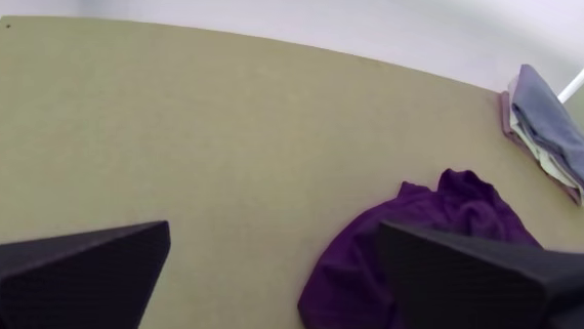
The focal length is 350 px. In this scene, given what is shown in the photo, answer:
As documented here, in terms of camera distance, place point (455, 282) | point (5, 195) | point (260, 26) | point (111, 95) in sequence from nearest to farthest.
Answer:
point (455, 282)
point (5, 195)
point (111, 95)
point (260, 26)

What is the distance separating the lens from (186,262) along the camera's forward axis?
30.2cm

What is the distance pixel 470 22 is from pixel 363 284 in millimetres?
612

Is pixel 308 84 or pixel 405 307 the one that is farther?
pixel 308 84

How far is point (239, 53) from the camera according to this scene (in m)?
0.47

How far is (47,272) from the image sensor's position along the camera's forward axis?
50mm

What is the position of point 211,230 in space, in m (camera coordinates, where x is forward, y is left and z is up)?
(0.327, 0.076, -0.063)

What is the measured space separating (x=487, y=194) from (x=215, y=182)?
288 mm

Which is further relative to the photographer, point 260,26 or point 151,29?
point 260,26

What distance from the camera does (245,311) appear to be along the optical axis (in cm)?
29.7

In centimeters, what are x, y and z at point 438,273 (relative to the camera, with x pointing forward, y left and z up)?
(7.7, -3.5, -2.6)

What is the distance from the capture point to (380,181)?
434mm

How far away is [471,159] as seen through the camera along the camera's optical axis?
53.0 cm

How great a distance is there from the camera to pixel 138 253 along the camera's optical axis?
0.08 metres

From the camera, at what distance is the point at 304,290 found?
1.043ft

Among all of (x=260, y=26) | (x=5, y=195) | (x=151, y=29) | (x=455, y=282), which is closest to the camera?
(x=455, y=282)

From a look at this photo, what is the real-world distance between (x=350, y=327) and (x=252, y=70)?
33.8 cm

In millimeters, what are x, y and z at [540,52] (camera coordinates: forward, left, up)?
(758, -688, 290)

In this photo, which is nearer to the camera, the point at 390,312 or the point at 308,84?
the point at 390,312

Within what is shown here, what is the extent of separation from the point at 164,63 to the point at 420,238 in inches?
16.11

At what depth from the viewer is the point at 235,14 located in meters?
0.54

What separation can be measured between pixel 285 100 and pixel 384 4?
11.71 inches

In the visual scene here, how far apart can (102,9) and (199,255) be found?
1.404 ft
